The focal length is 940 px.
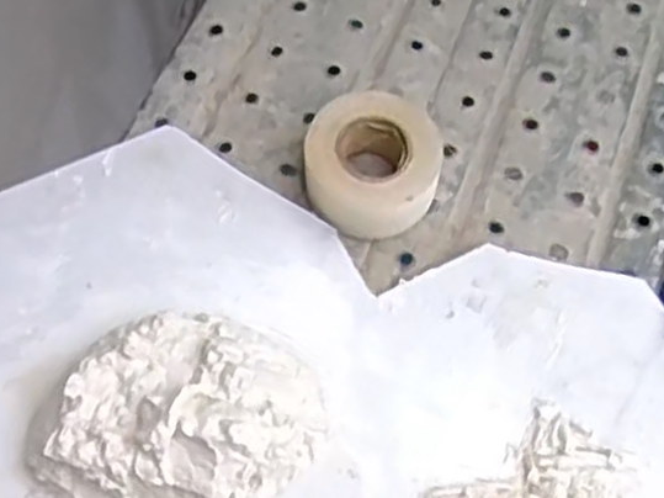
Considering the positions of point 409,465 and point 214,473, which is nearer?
point 214,473

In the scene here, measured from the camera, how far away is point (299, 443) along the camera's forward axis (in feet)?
1.99

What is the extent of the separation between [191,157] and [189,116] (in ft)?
0.19

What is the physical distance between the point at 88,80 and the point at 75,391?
1.93 meters

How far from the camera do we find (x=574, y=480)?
0.62 metres

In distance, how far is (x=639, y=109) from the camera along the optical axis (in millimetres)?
810

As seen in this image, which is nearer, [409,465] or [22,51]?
[409,465]

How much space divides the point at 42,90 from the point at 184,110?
4.991 feet

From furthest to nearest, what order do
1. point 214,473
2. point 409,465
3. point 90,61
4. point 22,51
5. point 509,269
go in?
point 90,61, point 22,51, point 509,269, point 409,465, point 214,473

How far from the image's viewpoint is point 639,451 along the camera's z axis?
25.21 inches

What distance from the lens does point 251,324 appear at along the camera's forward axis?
0.67 meters

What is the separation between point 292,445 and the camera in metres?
0.60

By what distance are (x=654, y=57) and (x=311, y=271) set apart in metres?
0.39

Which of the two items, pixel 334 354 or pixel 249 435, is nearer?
pixel 249 435

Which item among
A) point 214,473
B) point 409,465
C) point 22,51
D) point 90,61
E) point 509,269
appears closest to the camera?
point 214,473

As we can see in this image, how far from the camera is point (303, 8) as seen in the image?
2.776 ft

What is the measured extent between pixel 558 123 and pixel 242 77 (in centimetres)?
27.3

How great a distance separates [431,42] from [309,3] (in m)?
0.12

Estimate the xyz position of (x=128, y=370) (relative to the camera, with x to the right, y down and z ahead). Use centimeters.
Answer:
(-13.1, 7.8, 60.4)

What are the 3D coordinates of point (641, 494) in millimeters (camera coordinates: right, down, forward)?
(208, 165, 627)

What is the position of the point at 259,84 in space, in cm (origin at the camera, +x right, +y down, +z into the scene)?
(-6.2, -14.1, 80.3)

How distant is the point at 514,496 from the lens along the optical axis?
62.0 centimetres

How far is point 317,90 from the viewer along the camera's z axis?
0.80m
